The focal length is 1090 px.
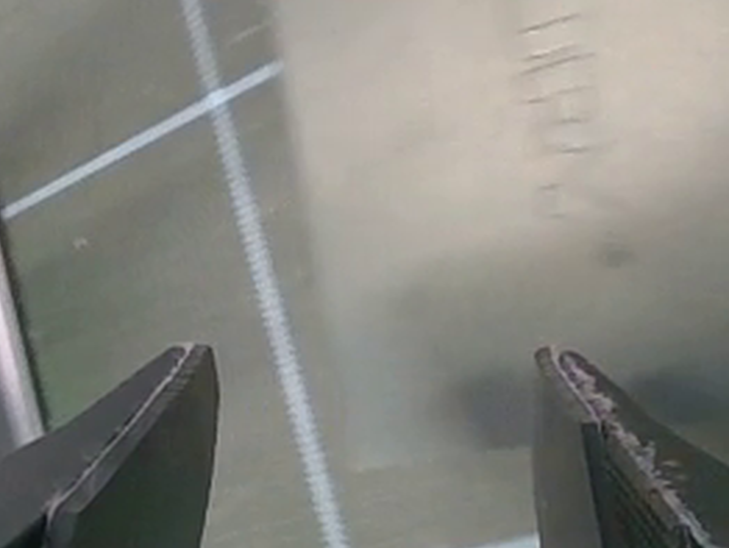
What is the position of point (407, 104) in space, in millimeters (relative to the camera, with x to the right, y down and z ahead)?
(8, -32, 205)

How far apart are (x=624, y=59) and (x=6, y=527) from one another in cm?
13.3

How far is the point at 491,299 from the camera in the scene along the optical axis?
19.7 centimetres

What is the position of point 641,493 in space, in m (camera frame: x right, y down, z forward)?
(0.024, 0.019, 0.094)

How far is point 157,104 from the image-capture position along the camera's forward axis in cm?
24.2

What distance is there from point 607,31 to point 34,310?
0.505ft

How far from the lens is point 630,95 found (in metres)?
0.18

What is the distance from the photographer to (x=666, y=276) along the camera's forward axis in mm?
179

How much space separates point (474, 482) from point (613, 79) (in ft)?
0.25

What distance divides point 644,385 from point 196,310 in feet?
0.33

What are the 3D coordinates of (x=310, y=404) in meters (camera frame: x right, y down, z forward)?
(-0.011, 0.026, 0.220)

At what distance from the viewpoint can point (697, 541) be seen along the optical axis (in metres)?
0.08

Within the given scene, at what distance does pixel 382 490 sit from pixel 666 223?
7.6 centimetres

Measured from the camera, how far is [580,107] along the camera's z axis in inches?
7.33

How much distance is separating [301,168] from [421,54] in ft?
0.11

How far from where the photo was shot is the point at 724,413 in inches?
6.86

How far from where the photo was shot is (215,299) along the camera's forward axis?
23.3 centimetres

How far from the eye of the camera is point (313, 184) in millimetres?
218
